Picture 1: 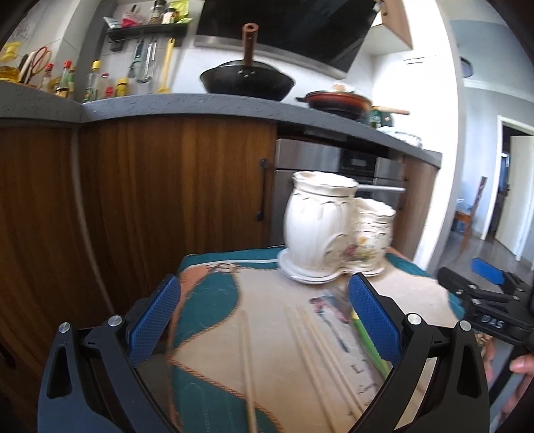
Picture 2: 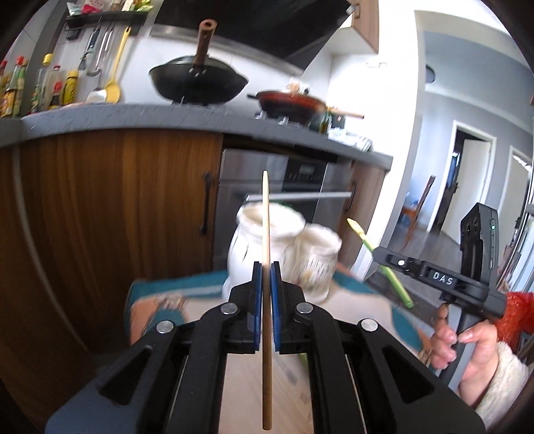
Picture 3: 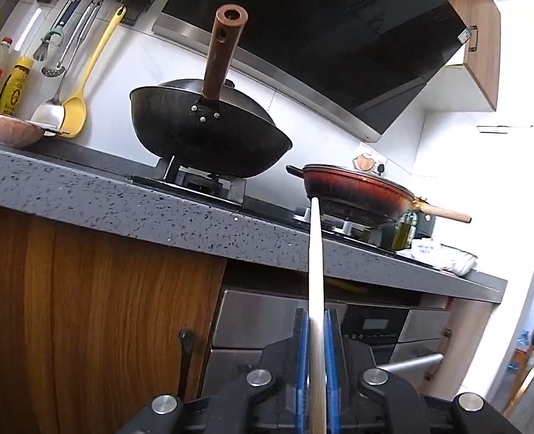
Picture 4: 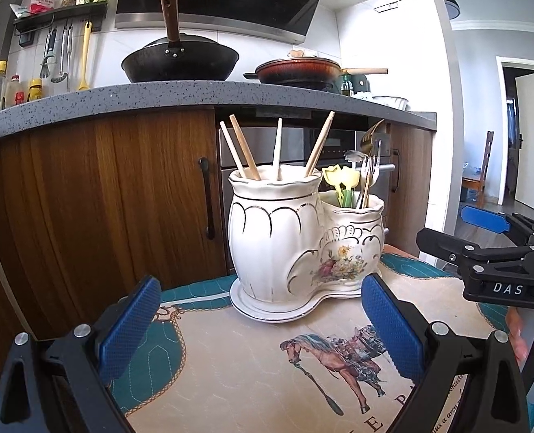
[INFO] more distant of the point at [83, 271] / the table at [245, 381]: The point at [83, 271]
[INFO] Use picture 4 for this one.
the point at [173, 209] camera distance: 16.8 inches
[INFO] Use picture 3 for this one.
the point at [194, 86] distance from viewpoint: 19.1 inches
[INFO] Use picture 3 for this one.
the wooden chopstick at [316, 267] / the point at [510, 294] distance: 43.1 inches
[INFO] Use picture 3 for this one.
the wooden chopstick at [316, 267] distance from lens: 5.8 inches
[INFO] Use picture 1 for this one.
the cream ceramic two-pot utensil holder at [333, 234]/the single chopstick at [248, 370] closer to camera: The single chopstick
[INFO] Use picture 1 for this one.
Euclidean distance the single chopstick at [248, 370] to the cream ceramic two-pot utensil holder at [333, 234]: 7.1 inches
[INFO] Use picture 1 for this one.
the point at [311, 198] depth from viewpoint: 9.8 inches
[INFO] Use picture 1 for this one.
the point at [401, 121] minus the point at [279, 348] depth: 34.2 inches
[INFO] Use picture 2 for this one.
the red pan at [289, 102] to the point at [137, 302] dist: 32.7 inches
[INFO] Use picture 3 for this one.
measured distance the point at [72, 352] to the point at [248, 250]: 8.9 inches
